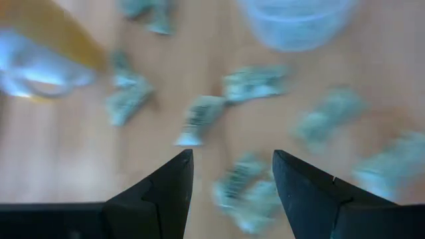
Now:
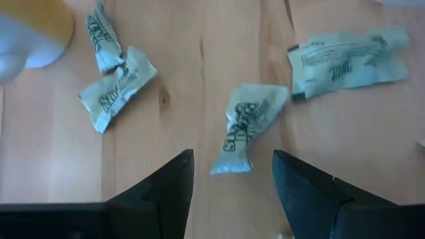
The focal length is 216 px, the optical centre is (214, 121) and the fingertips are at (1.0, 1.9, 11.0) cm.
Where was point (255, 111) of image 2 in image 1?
[206, 111]
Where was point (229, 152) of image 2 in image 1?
[186, 133]
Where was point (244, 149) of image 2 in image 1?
[196, 131]
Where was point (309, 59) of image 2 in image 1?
[236, 81]
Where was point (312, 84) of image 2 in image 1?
[236, 95]
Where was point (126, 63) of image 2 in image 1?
[137, 84]
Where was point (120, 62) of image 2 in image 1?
[133, 83]
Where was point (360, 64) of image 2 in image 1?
[263, 84]
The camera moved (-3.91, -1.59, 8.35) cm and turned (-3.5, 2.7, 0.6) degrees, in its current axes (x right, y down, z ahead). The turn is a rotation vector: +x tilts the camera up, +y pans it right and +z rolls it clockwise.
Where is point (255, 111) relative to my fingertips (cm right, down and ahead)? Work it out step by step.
Same point in image 1: (206, 111)
Lens distortion: small
Without the rotation = (206, 111) rotated by (3.5, -2.7, -0.6) degrees = (196, 98)
Parallax in x = 196 - 255 = -59 px
Pixels from centre = 196 - 214 = -18 px
Depth = (focal length · move right - pixels from centre · move ahead) / parallax = (216 · (-3.91) - (-18) · 8.35) / (-59) = (-844.56 - (-150.3)) / (-59) = -694.26 / (-59) = 11.8 cm
Right of the camera = (x - centre x) · depth / focal length = (255 - 214) · 11.8 / 216 = 2.2 cm
Down from the camera = (y - centre y) · depth / focal length = (111 - 121) · 11.8 / 216 = -0.5 cm
From the fingertips = (right, down, depth) - fingertips = (2.2, -0.5, 11.8) - (1.0, 1.9, 11.0) = (1.2, -2.4, 0.8) cm
If I closed now, would that point be between the fingertips? no
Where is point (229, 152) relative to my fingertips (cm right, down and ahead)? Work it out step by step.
Same point in image 1: (186, 133)
Lens distortion: small
Without the rotation = (186, 133) rotated by (3.5, -2.7, -0.6) degrees = (176, 120)
Parallax in x = 176 - 229 = -53 px
Pixels from centre = 176 - 214 = -38 px
Depth = (focal length · move right - pixels from centre · move ahead) / parallax = (216 · (-3.91) - (-38) · 8.35) / (-53) = (-844.56 - (-317.3)) / (-53) = -527.26 / (-53) = 9.9 cm
Right of the camera = (x - centre x) · depth / focal length = (229 - 214) · 9.9 / 216 = 0.7 cm
Down from the camera = (y - centre y) · depth / focal length = (152 - 121) · 9.9 / 216 = 1.4 cm
From the fingertips = (right, down, depth) - fingertips = (0.7, 1.4, 9.9) - (1.0, 1.9, 11.0) = (-0.3, -0.5, -1.1) cm
If I closed now, would that point be between the fingertips? yes
